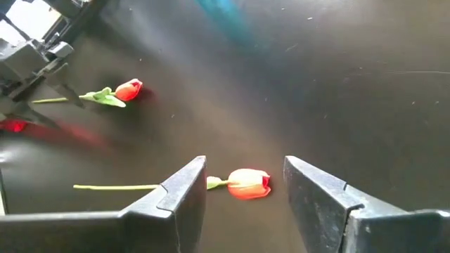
> depth of the red tulip at [249, 187]
I need it in cm. Reply in plain English.
25.2 cm from the camera.
> What's the minimum gripper opening that fits around the red tulip at [249, 187], in cm? Reply in plain English.
It measures about 4.4 cm.
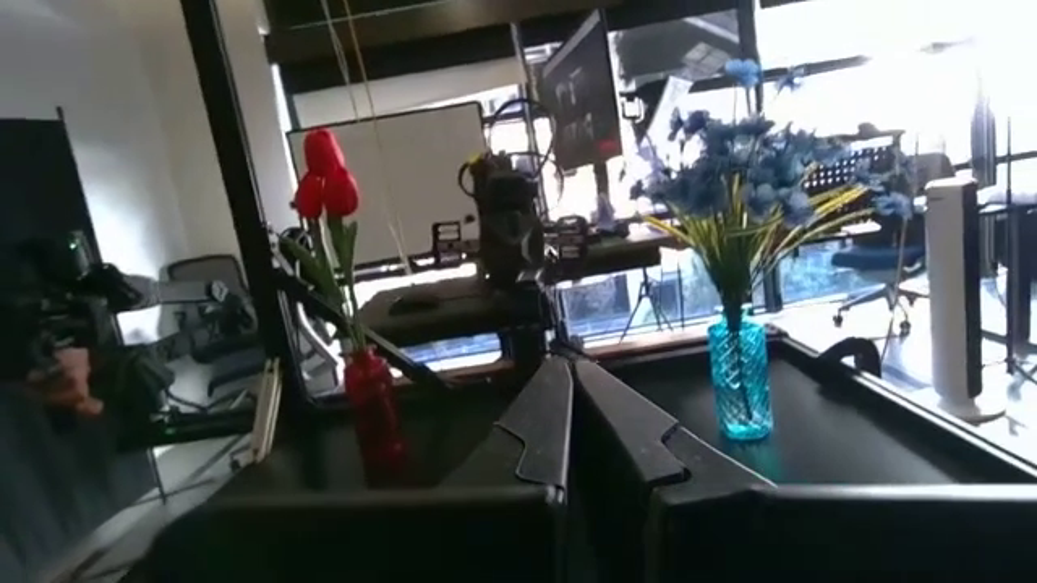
> depth of the vase at [739, 381]
I need it in cm. Reply in plain English.
52.4 cm from the camera.
> What's the minimum gripper opening that fits around the vase at [739, 381], in cm? Reply in plain English.
It measures about 5.4 cm.
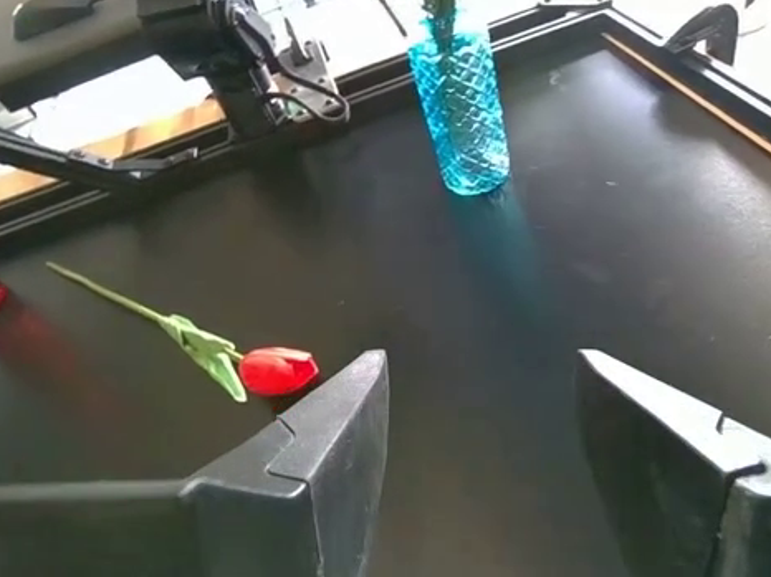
> depth of the blue vase
I need it in cm. Reply in plain English.
35.4 cm from the camera.
> What's the minimum gripper opening that fits around the blue vase, in cm? Reply in plain English.
It measures about 5.6 cm.
